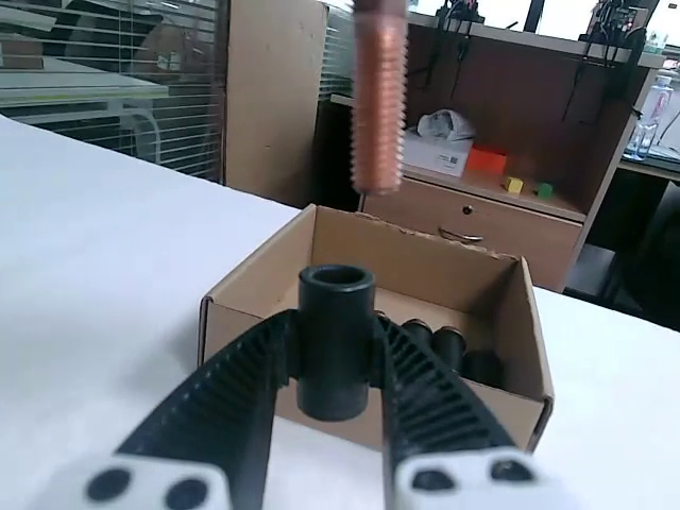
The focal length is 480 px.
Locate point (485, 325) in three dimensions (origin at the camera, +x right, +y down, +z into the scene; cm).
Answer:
(9.8, 5.0, 31.6)

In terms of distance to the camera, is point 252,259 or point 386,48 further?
point 252,259

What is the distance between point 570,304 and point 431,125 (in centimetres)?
83.4

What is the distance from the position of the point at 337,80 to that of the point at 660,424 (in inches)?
49.90

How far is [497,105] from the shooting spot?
1146 mm

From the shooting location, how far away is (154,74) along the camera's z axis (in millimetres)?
905

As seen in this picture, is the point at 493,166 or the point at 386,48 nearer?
the point at 386,48

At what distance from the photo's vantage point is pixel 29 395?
0.679 feet

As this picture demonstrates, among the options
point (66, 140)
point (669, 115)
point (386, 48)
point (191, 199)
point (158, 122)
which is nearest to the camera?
point (386, 48)

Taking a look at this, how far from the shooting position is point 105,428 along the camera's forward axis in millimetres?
199

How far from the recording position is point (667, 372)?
30.5 cm

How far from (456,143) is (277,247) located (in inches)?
35.79

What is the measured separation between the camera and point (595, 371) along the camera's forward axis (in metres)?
0.29

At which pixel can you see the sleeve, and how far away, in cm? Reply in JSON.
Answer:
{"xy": [337, 320], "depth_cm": 11.9}

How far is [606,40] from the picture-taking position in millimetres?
861

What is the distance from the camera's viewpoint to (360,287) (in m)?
0.12

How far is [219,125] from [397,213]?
415 mm

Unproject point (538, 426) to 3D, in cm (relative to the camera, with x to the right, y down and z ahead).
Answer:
(7.8, 6.8, 18.5)
